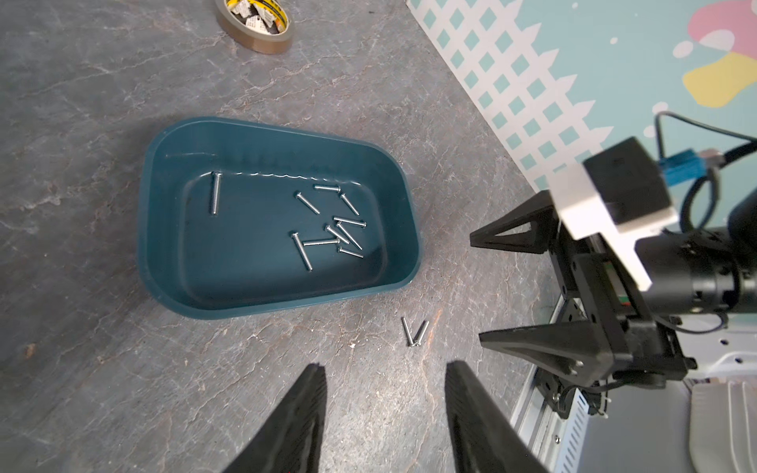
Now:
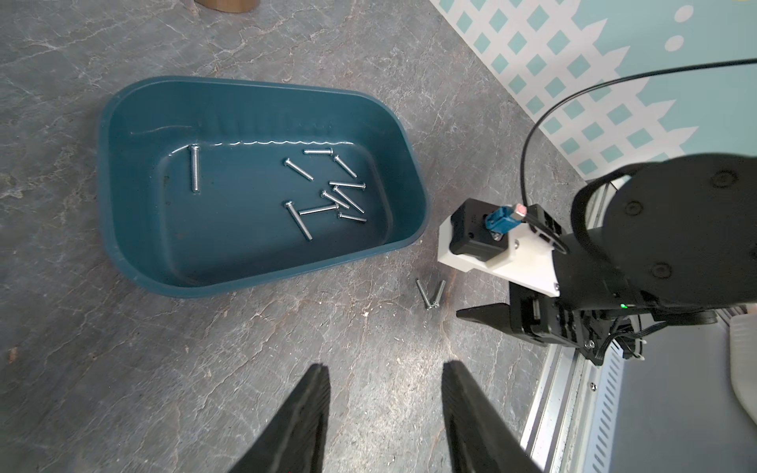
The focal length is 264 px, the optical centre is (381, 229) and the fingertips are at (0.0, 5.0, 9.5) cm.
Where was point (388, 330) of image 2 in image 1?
[371, 363]
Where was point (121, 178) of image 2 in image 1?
[156, 203]
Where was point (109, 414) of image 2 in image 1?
[107, 416]
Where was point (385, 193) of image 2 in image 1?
[383, 233]
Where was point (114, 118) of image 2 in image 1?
[159, 148]
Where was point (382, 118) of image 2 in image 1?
[387, 165]
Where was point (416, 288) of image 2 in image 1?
[402, 325]
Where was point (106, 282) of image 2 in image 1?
[122, 290]
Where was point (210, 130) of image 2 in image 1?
[234, 160]
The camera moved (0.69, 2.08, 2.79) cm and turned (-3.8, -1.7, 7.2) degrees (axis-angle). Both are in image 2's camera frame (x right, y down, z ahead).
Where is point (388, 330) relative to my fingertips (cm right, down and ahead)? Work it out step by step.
Same point in image 1: (371, 363)
Lens distortion: small, but non-square pixels can throw off triangulation
Estimated depth ≈ 26.9 cm
Right of the camera ≈ 0.8 cm
Down from the camera ≈ 9.6 cm
From the fingertips = (right, down, depth) − fingertips = (0.8, 9.6, 26.9) − (0.0, 5.0, 9.5) = (0.8, 4.6, 17.4) cm
Between the fingers? no
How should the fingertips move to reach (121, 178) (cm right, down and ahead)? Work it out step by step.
Same point in image 1: (156, 203)
Lens distortion: small
With the camera's turn undone = (156, 203) rotated by (3.8, 1.7, -7.2) degrees = (166, 214)
Parallax in x = 166 − 121 = 45 px
Pixels from centre = 166 − 381 = -215 px
Depth = (focal length × move right − pixels from centre × move ahead) / parallax = (264 × 0.69 − (-215) × 2.79) / 45 = (182.16 − (-599.85)) / 45 = 782.01 / 45 = 17.4 cm
Right of the camera ≈ -17.2 cm
Down from the camera ≈ -3.1 cm
From the fingertips = (right, down, depth) − fingertips = (-17.2, -3.1, 17.4) − (0.0, 5.0, 9.5) = (-17.2, -8.1, 7.9) cm
Between the fingers? no
